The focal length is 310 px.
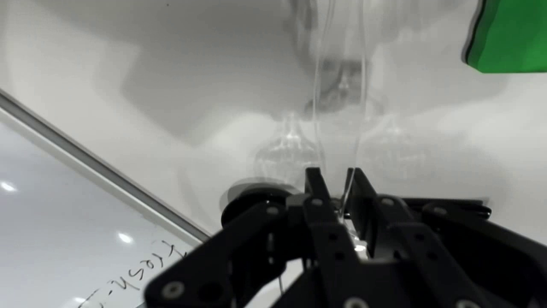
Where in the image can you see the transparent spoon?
(340, 107)

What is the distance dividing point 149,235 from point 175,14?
0.206 meters

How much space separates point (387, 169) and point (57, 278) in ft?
1.187

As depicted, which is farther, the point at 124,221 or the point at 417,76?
the point at 124,221

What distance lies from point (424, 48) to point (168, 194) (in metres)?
0.233

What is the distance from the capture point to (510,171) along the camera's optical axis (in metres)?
0.263

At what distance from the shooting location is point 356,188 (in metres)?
0.143

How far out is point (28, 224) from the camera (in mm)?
297

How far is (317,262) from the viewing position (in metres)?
0.088

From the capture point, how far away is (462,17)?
199mm

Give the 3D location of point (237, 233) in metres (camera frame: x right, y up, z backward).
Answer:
(-0.013, -0.027, -0.106)

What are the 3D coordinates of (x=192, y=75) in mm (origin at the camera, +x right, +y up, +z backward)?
(-59, 56, -221)

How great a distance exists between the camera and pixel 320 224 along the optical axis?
0.105 m

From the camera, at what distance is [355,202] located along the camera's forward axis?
14.2 cm

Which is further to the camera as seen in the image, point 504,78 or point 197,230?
point 197,230

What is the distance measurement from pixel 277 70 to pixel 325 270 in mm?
163

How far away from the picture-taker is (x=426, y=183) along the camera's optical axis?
27.1 cm
